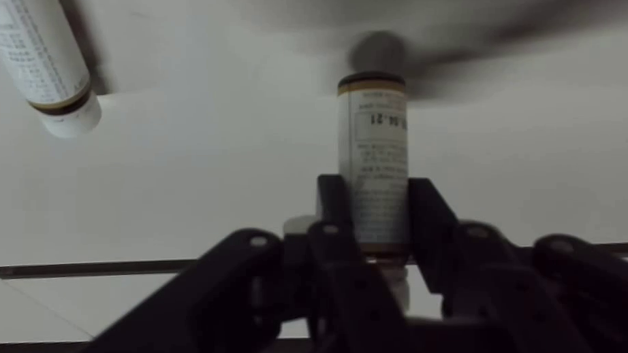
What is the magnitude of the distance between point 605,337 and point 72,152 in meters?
0.220

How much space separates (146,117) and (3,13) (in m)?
0.078

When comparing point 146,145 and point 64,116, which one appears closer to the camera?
point 64,116

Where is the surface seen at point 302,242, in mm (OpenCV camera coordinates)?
(-3, 17, 131)

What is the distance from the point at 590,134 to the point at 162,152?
0.189 meters

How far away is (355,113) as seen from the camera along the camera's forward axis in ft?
0.550

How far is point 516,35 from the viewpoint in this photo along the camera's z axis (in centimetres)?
17.5

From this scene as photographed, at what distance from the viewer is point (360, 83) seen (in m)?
0.169

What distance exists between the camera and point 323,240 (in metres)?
0.124

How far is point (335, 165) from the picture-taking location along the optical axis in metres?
0.239

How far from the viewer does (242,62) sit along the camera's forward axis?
18.5cm

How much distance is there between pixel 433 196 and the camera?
15.4cm

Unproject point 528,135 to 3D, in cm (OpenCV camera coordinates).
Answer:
(9.2, -1.8, 21.9)

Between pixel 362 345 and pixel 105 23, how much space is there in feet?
0.476

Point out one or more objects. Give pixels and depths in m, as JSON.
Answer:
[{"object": "small white-labelled bottle", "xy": [374, 137], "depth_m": 0.164}]

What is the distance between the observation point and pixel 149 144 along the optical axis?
0.228 m

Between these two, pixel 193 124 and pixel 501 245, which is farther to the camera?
pixel 193 124

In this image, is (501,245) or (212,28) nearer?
(501,245)
